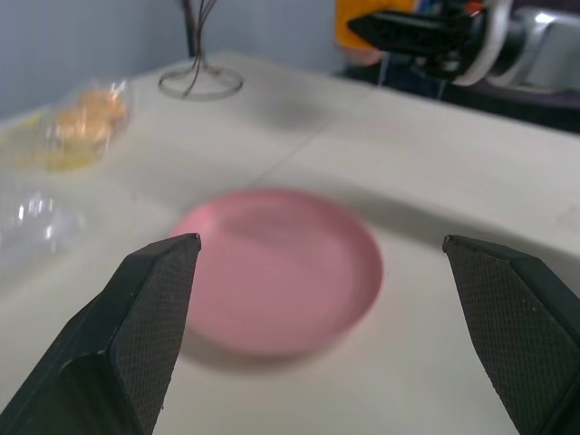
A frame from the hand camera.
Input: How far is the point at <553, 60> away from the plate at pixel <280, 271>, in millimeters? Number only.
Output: 295
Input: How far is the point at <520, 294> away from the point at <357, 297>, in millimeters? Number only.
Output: 247
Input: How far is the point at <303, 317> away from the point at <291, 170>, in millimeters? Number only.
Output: 236
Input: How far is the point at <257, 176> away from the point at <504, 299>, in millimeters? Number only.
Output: 406
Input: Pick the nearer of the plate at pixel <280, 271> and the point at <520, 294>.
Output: point at <520, 294>
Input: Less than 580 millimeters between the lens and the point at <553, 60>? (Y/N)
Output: Y
